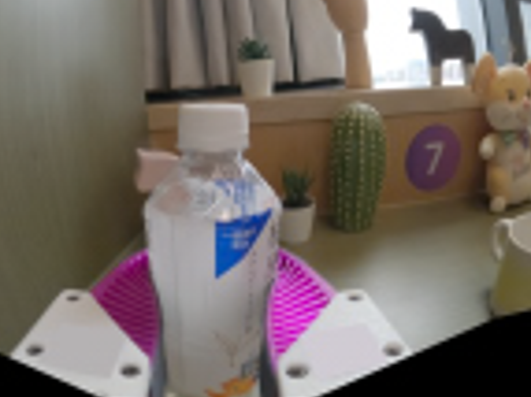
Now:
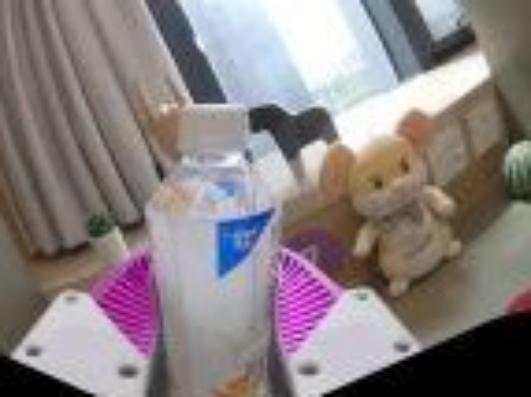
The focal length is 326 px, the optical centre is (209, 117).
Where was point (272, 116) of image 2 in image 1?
[430, 22]
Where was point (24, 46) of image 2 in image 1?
out of view
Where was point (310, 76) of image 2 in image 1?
hidden
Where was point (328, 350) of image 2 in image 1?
on the gripper
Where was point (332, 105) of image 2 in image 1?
hidden
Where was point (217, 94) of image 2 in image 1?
hidden
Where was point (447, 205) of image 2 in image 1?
out of view
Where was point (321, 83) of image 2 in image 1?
hidden
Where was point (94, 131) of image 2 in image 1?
out of view
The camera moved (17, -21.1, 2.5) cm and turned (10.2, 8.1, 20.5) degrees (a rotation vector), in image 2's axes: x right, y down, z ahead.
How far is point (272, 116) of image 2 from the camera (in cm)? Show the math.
In image 1: (430, 22)
Lens distortion: too large to triangulate
Depth by eye: about 55.2 cm
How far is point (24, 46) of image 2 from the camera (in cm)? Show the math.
In image 1: out of view, so can't triangulate
Depth by eye: about 82.5 cm
